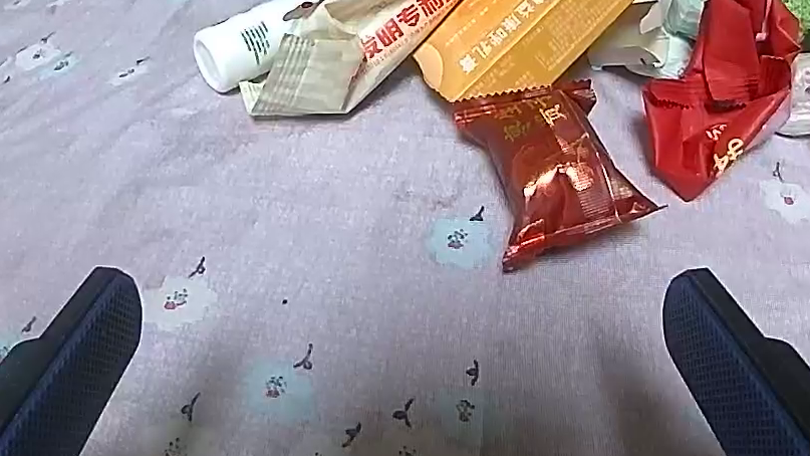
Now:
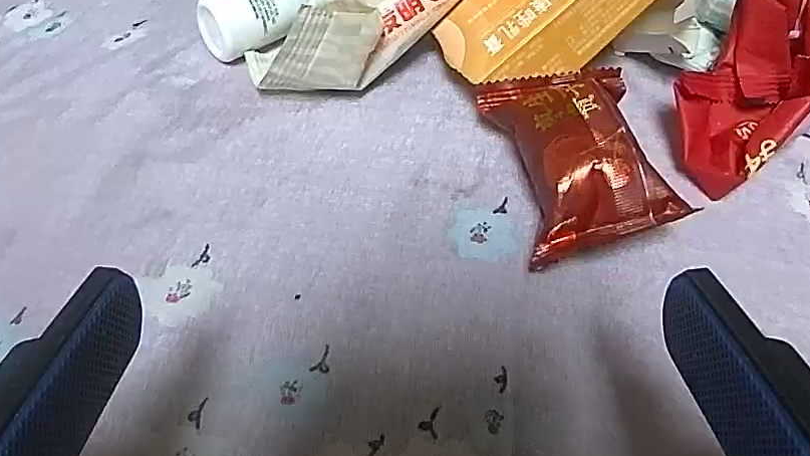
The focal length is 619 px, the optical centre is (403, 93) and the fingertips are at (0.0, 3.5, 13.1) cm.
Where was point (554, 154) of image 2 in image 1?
[521, 162]
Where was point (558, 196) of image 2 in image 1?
[525, 200]
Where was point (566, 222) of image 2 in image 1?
[533, 224]
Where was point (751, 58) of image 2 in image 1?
[719, 63]
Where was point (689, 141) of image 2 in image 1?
[659, 145]
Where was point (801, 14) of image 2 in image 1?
[766, 17]
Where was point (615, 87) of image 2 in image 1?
[585, 98]
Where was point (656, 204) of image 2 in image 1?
[621, 204]
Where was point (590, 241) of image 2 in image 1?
[559, 242]
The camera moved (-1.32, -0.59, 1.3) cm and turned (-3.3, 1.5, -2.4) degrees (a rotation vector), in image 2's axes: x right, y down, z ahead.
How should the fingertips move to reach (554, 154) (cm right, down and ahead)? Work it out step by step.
Same point in image 1: (521, 162)
Lens distortion: small
Without the rotation = (521, 162) rotated by (3.3, -1.5, 2.4) degrees = (502, 130)
Disparity in x = 502 - 554 = -52 px
Pixels from centre = 502 - 403 = 99 px
Depth = (focal length * move right - pixels from centre * move ahead) / disparity = (619 * (-1.32) - 99 * 1.3) / (-52) = (-817.08 - 128.7) / (-52) = -945.78 / (-52) = 18.2 cm
Right of the camera = (x - centre x) * depth / focal length = (554 - 403) * 18.2 / 619 = 4.4 cm
Down from the camera = (y - centre y) * depth / focal length = (154 - 93) * 18.2 / 619 = 1.8 cm
From the fingertips = (right, down, depth) - fingertips = (4.4, 1.8, 18.2) - (0.0, 3.5, 13.1) = (4.4, -1.7, 5.1) cm
Between the fingers? no
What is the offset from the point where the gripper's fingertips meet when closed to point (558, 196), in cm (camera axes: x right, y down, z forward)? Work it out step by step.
Same point in image 1: (525, 200)
Lens distortion: small
Without the rotation = (525, 200) rotated by (3.3, -1.5, 2.4) degrees = (504, 168)
Disparity in x = 504 - 558 = -54 px
Pixels from centre = 504 - 403 = 101 px
Depth = (focal length * move right - pixels from centre * move ahead) / disparity = (619 * (-1.32) - 101 * 1.3) / (-54) = (-817.08 - 131.3) / (-54) = -948.38 / (-54) = 17.6 cm
Right of the camera = (x - centre x) * depth / focal length = (558 - 403) * 17.6 / 619 = 4.4 cm
Down from the camera = (y - centre y) * depth / focal length = (196 - 93) * 17.6 / 619 = 2.9 cm
From the fingertips = (right, down, depth) - fingertips = (4.4, 2.9, 17.6) - (0.0, 3.5, 13.1) = (4.4, -0.6, 4.5) cm
Between the fingers? no
